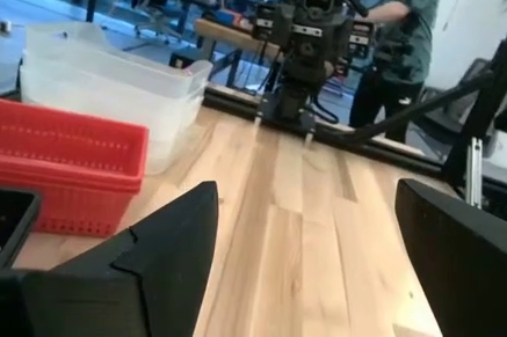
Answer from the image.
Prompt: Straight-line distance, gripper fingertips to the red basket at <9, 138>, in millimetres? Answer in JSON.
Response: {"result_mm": 381}

